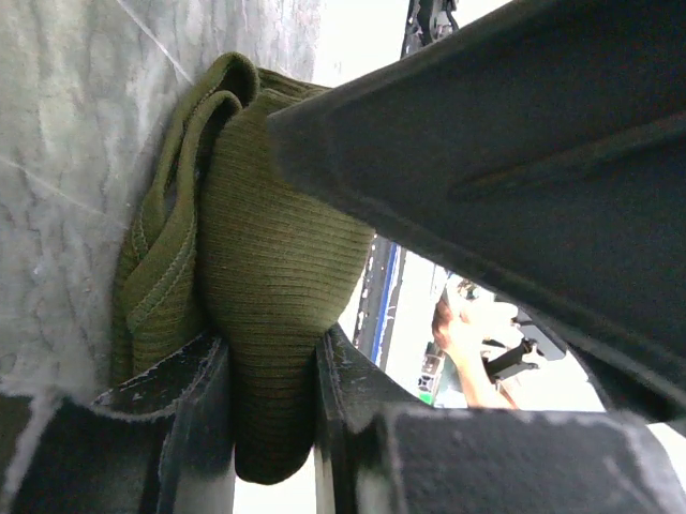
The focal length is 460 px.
Question: the depth at point (220, 106)?
Options: 105.4 centimeters | 23.8 centimeters | 50.1 centimeters | 11.3 centimeters
Answer: 11.3 centimeters

Question: Quick one: depth of point (14, 223)?
Options: 10.8 centimeters | 15.8 centimeters | 7.4 centimeters
Answer: 7.4 centimeters

Question: depth of point (56, 100)
Options: 7.7 centimeters | 14.3 centimeters
Answer: 7.7 centimeters

Question: Depth-wise, how much farther is point (169, 150) than point (639, 299)?
Options: 7.0 centimeters | 3.3 centimeters
Answer: 3.3 centimeters

